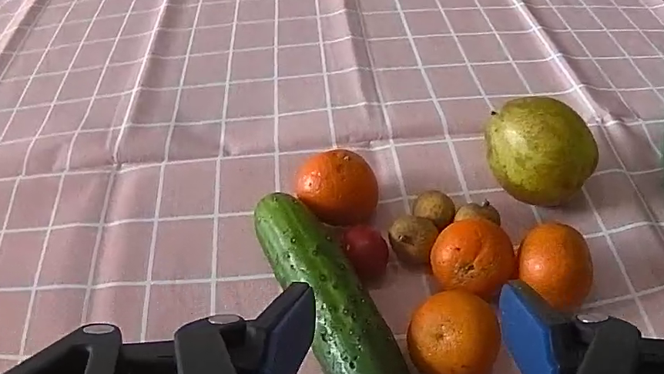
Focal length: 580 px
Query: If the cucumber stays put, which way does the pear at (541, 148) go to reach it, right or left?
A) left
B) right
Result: A) left
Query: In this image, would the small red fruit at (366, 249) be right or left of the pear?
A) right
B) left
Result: B) left
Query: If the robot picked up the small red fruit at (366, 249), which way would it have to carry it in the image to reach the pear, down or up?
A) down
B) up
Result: B) up
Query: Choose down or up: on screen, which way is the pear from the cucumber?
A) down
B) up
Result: B) up
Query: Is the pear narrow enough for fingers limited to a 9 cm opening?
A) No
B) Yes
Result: B) Yes
